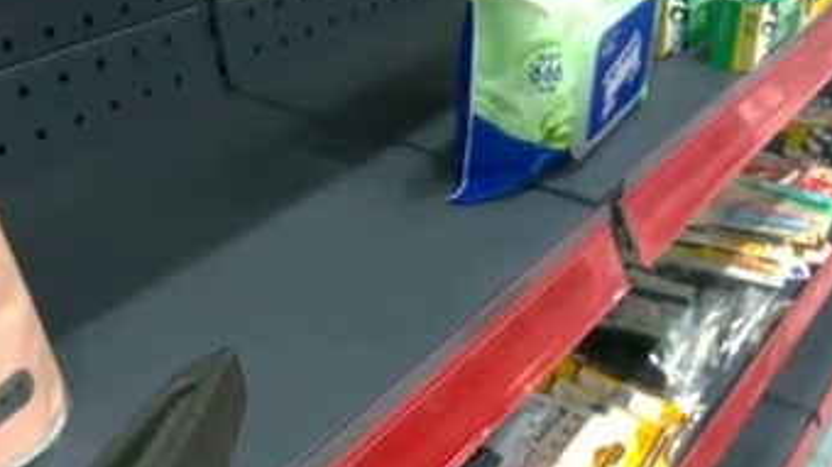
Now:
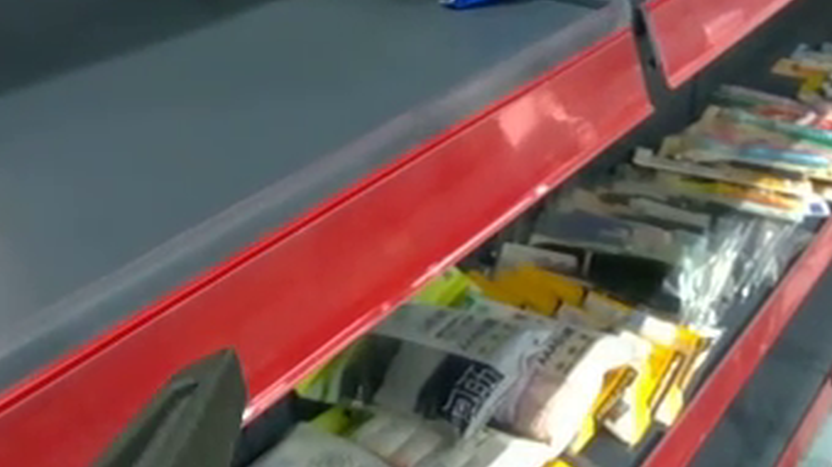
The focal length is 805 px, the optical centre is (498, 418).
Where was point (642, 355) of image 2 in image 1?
[630, 432]
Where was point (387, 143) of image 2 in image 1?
[410, 381]
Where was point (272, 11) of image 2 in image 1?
[306, 210]
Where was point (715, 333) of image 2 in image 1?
[698, 407]
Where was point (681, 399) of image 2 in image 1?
out of view
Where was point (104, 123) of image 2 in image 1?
[180, 355]
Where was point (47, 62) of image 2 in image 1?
[124, 276]
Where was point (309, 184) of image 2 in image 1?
[351, 431]
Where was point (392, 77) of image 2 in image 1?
[412, 302]
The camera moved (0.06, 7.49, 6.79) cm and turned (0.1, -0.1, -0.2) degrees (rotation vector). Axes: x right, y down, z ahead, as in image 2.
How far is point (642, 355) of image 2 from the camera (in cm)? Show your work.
In image 1: (630, 432)
Lens distortion: small
With the camera's turn undone = (630, 432) rotated by (-0.1, 0.1, 0.2) degrees = (631, 434)
Disparity in y = 434 - 355 = 79 px
Pixels from centre = 434 - 418 = 16 px
Depth = (focal length · move down - pixels from centre · move ahead) / disparity = (805 · 7.49 - 16 · 6.79) / 79 = (6029.45 - 108.64) / 79 = 5920.81 / 79 = 74.9 cm
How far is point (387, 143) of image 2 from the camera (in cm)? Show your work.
In image 1: (410, 381)
Lens distortion: small
With the camera's turn undone = (410, 381) rotated by (-0.1, 0.1, 0.2) degrees = (412, 382)
Disparity in y = 382 - 143 = 239 px
Pixels from centre = 382 - 418 = -36 px
Depth = (focal length · move down - pixels from centre · move ahead) / disparity = (805 · 7.49 - (-36) · 6.79) / 239 = (6029.45 - (-244.44)) / 239 = 6273.89 / 239 = 26.3 cm
